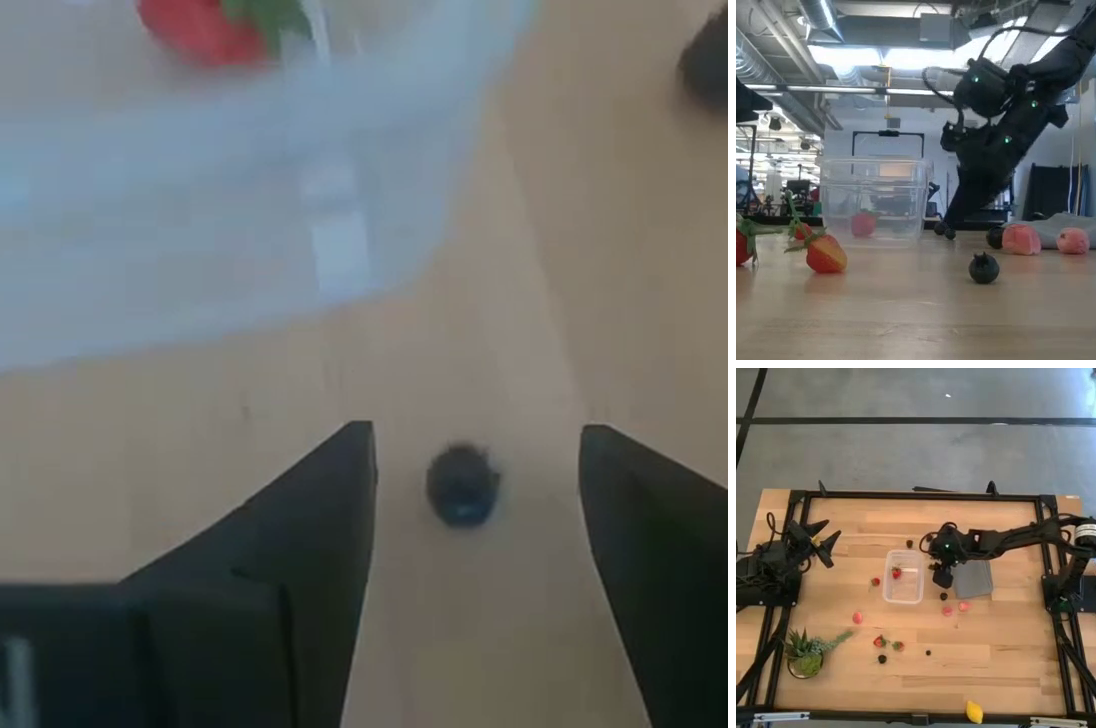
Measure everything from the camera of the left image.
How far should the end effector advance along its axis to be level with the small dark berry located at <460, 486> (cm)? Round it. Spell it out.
one centimetre

